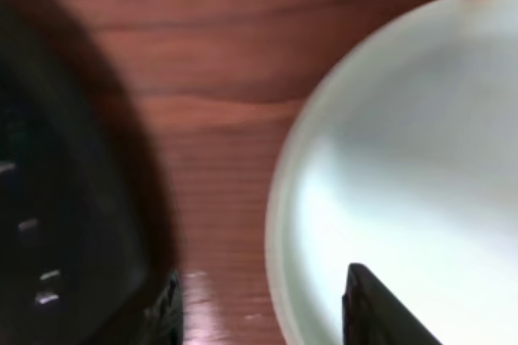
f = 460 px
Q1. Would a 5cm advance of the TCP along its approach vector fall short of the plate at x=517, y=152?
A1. Yes

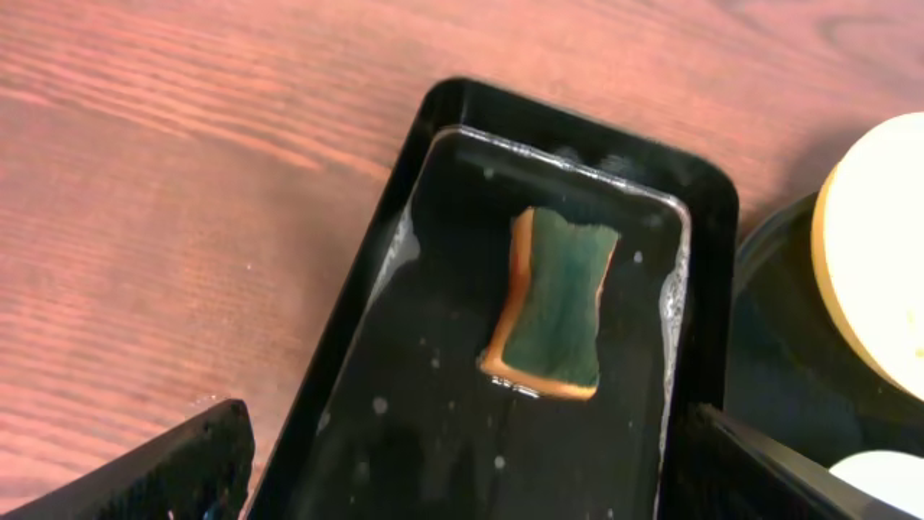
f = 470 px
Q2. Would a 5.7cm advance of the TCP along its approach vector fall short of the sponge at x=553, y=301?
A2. Yes

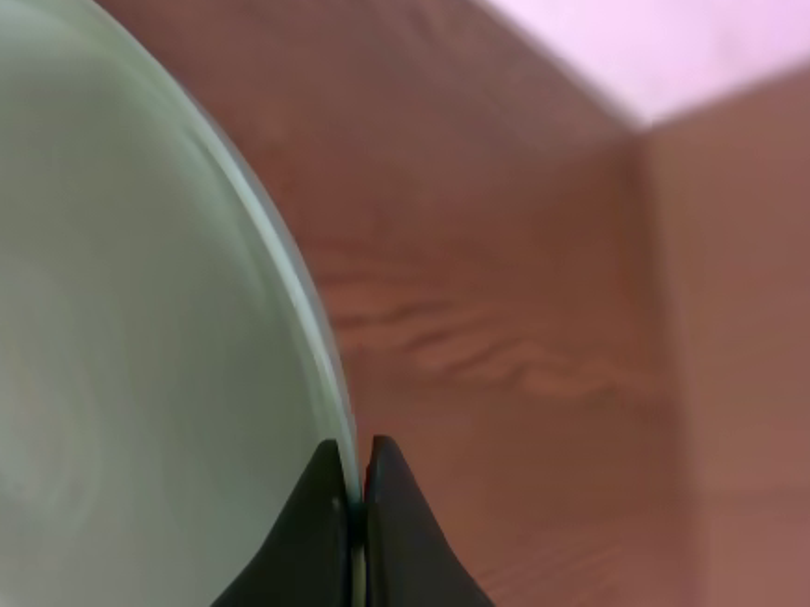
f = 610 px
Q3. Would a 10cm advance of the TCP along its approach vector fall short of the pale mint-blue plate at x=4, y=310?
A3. No

